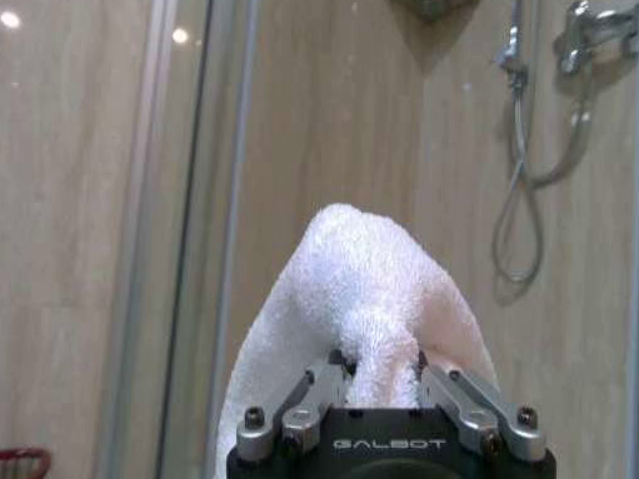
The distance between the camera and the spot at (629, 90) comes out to 85.1 cm.
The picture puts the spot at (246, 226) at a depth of 102.9 cm.
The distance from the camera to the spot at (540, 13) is 105.1 cm.
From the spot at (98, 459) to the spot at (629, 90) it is 126.1 cm.
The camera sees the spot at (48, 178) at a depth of 83.0 cm.
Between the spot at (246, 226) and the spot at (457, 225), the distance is 61.6 cm.
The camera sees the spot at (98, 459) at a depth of 83.7 cm.
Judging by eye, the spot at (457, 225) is 119.9 cm from the camera.
